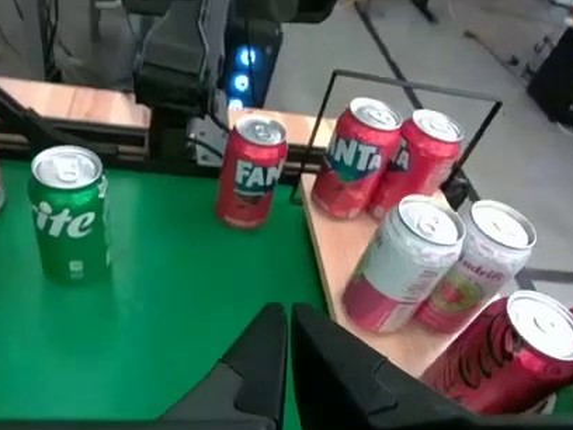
Which direction, right or left, in the image should the green can at x=66, y=186 be carried to place it onto the red Coca-Cola can at x=510, y=361?
right
Splitting the image with a vertical line between the green can at x=66, y=186 and the red Coca-Cola can at x=510, y=361, is the green can at x=66, y=186 in the right or left part?
left
